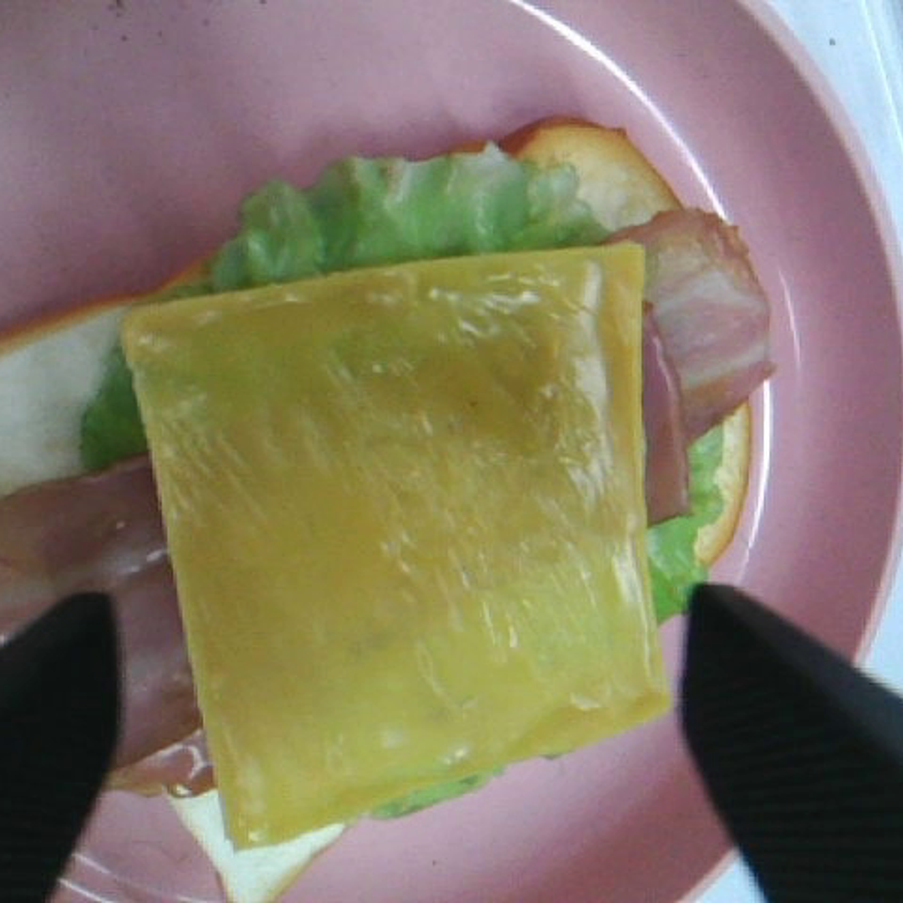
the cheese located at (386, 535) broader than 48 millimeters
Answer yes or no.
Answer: Yes.
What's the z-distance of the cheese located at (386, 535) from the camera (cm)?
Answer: 13.3 centimeters.
